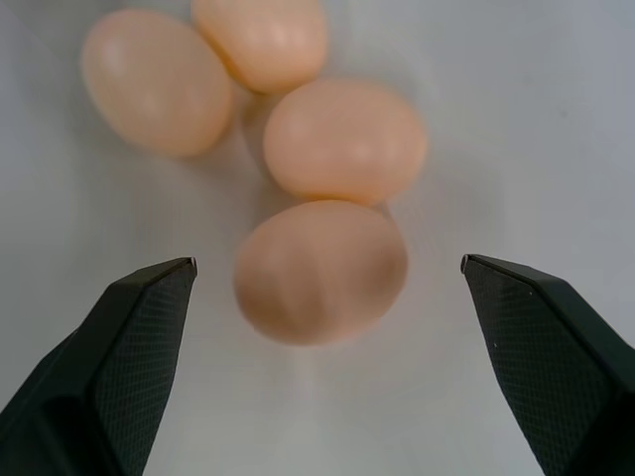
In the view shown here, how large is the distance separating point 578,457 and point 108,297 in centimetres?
8.4

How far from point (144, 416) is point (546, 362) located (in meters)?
0.073

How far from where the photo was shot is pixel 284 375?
4.77 inches

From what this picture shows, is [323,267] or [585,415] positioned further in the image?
[323,267]

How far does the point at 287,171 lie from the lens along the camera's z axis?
4.29 inches

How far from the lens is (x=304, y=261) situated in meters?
0.099

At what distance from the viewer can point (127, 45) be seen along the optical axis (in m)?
0.100

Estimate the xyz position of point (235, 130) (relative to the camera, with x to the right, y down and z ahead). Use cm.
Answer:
(-2.6, -3.6, 13.2)

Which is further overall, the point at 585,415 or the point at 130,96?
the point at 130,96

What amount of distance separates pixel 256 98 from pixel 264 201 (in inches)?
1.41

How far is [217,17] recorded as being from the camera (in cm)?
10.8

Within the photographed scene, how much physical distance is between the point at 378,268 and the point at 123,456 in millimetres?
68

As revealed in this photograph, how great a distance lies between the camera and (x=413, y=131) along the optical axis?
0.110 meters

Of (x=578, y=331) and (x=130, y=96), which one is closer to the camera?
(x=578, y=331)

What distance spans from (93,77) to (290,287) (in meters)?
0.075

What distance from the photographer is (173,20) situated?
4.20 inches

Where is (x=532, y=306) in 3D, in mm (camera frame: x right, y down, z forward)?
(41, 13, 73)

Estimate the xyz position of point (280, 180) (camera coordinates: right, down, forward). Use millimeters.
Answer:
(-9, -17, 114)

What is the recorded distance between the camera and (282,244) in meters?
0.100

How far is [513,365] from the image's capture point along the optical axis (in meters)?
0.079
